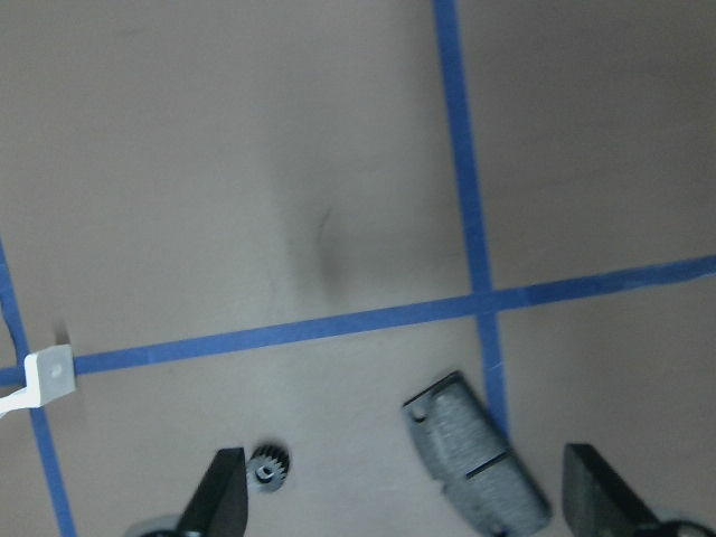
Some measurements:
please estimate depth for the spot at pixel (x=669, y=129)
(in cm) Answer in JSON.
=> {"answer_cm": 23.0}
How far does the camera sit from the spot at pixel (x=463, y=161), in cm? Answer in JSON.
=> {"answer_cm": 23.9}
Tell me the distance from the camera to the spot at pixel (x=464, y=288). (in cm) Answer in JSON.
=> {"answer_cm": 24.9}
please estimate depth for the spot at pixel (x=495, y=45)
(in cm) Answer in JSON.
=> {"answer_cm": 23.0}
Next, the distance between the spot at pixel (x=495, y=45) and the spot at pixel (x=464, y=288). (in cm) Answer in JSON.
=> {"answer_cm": 11.0}
